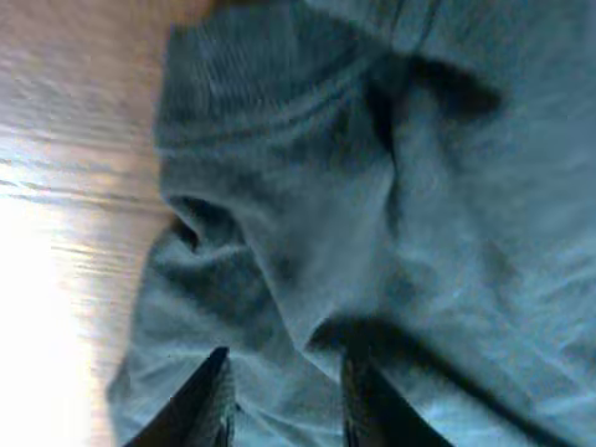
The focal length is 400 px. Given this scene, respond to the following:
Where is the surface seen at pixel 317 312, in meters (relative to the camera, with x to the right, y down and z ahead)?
(0.007, 0.032, 0.146)

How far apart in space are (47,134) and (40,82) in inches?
0.55

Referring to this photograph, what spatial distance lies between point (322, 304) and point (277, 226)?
0.036 meters

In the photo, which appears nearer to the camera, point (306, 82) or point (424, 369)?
point (306, 82)

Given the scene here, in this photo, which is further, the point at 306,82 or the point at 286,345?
the point at 286,345

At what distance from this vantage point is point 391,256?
139mm

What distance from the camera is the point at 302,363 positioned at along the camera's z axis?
0.160m

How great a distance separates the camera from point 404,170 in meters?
0.124

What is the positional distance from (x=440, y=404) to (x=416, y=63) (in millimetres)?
145

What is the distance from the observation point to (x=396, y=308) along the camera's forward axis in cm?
15.2

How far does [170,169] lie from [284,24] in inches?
1.99

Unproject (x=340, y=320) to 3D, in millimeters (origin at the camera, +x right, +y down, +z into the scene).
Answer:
(16, 37, 152)

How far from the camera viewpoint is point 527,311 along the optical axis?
0.158m

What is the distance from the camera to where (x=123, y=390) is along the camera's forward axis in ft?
0.532

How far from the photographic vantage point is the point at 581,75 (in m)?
0.116

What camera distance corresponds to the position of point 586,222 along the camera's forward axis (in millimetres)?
143

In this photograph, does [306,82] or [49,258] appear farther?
[49,258]

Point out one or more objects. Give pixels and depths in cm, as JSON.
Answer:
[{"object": "dark fabric", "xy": [451, 211], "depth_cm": 13.3}]
